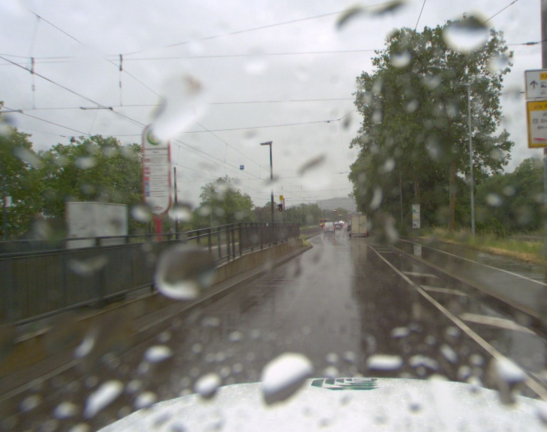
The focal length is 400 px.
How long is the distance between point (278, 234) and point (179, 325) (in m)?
12.3

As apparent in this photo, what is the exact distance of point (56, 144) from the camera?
161 feet

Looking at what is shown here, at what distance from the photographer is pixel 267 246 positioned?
53.1 feet

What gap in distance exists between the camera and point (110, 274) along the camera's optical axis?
6222 mm

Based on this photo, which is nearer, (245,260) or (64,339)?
(64,339)

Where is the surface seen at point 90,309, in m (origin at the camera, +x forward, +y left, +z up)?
(5.80, 2.34, -1.22)

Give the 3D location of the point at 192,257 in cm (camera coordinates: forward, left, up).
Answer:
(904, 163, -88)

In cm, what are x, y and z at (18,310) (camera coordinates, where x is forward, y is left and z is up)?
(462, 254, -97)

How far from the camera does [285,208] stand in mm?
29834

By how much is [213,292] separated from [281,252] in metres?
9.88

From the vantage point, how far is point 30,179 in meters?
39.2

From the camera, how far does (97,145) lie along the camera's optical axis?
57.7 m

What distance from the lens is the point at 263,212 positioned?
100 feet

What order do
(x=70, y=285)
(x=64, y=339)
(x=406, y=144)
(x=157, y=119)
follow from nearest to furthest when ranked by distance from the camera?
(x=64, y=339) < (x=70, y=285) < (x=157, y=119) < (x=406, y=144)

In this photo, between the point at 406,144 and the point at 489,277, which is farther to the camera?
the point at 406,144

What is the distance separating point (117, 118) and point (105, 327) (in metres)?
3.80

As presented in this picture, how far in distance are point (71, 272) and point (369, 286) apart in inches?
253

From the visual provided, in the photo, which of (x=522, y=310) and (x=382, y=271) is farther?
(x=382, y=271)

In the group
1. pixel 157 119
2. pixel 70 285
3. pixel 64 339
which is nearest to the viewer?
pixel 64 339

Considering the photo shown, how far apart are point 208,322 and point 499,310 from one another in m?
4.86

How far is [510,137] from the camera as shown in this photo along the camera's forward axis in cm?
1308

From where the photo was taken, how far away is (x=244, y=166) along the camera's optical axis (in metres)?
30.4

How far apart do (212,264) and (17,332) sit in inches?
226
